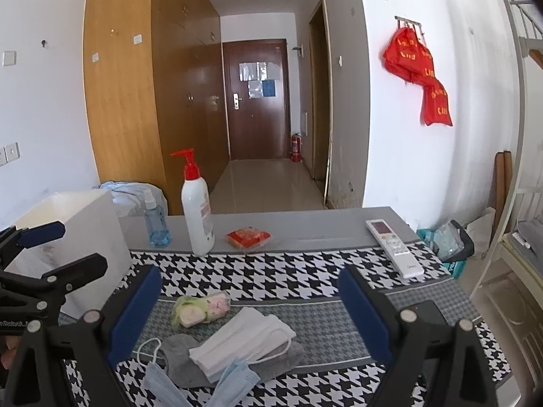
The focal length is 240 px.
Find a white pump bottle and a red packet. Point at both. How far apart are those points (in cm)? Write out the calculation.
White pump bottle: pixel (197, 209), depth ~ 39.8 cm
Red packet: pixel (249, 238), depth ~ 43.8 cm
Offset across the image ~ 10.5 cm
Depth offset = 43.8 - 39.8 = 4.0 cm
Straight-line distance = sqrt(offset across the image**2 + depth offset**2) = sqrt(10.5**2 + 4.0**2) = 11.2 cm
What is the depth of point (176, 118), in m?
1.625
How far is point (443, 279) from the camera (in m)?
0.293
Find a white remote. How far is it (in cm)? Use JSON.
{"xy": [394, 248], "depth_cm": 37.0}
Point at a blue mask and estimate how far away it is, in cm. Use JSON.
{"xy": [231, 391], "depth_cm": 17.5}
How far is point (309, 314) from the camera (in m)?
0.292
